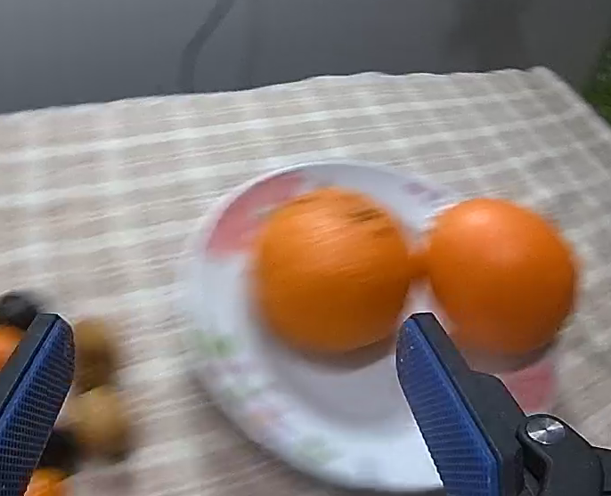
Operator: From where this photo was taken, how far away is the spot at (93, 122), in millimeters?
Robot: roughly 323 millimetres
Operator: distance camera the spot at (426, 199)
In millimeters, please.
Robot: roughly 299 millimetres
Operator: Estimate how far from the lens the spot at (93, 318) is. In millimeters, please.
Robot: roughly 237 millimetres
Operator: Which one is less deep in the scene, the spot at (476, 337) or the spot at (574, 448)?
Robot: the spot at (574, 448)
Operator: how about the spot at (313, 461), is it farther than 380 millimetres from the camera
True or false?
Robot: false
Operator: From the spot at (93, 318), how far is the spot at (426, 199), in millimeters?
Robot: roughly 185 millimetres
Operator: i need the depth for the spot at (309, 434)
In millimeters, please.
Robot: roughly 198 millimetres
